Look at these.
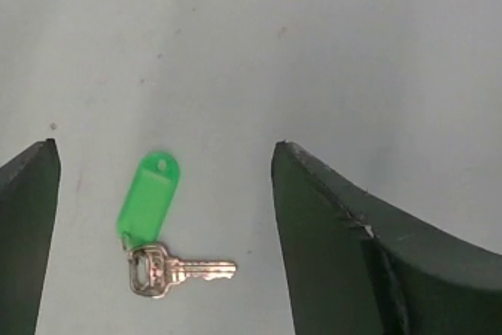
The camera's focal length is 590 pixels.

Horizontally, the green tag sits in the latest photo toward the left.
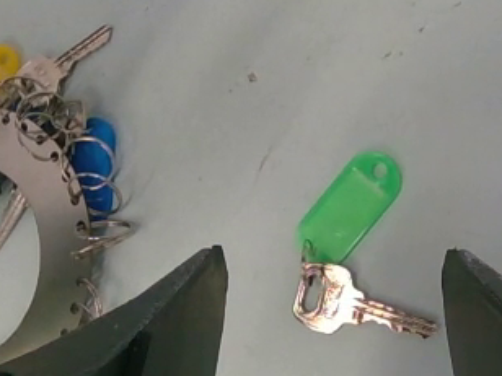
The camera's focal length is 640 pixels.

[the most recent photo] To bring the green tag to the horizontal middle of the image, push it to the left.
